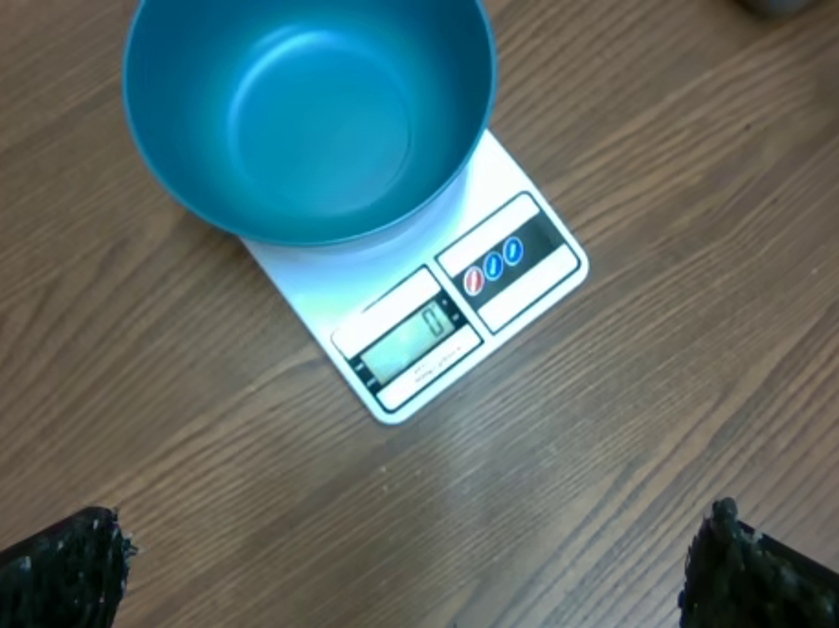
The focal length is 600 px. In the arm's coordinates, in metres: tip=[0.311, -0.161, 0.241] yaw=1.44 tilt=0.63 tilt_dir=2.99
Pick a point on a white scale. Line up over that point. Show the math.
White scale: pixel (412, 296)
Going straight down, the gripper lands at: (407, 468)
Gap right in the image ≈ 0.002 m
Gap up in the image ≈ 0.095 m
Image right, in the arm's axes = (cos(yaw), sin(yaw)) = (cos(1.44), sin(1.44)) = (0.130, 0.991)
Image up, in the arm's axes = (-sin(yaw), cos(yaw)) = (-0.991, 0.130)
Move = gap right × image right + gap up × image up = 0.002 × (0.130, 0.991) + 0.095 × (-0.991, 0.130) = (-0.094, 0.014) m
New position = tip + move = (0.311, -0.161) + (-0.094, 0.014) = (0.217, -0.147) m
Length of the move = √((-0.094)² + 0.014²) = 0.095 m
Lined up before moving (within 0.02 m)? 0.095 ≥ 0.02, so no
